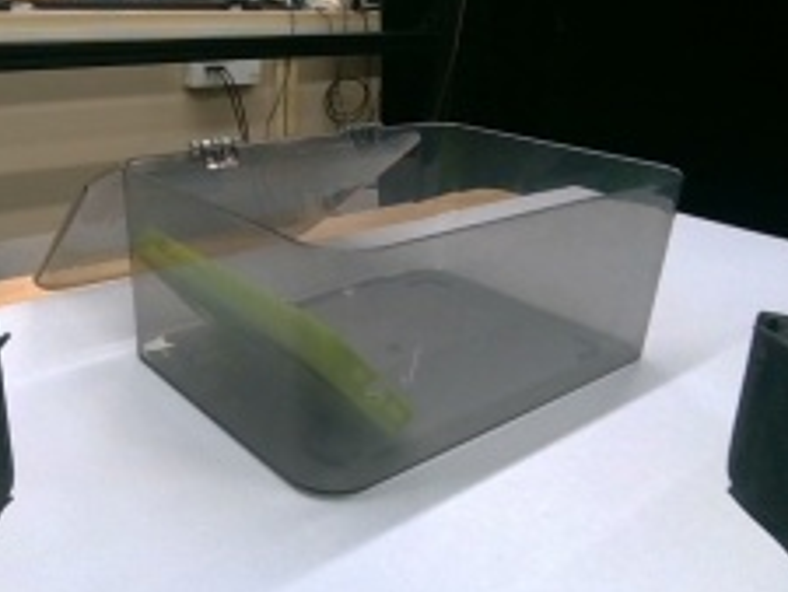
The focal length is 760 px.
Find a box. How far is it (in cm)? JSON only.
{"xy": [397, 271], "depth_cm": 25.5}
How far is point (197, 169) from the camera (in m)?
0.39
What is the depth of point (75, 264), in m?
0.46
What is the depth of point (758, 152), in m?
1.29
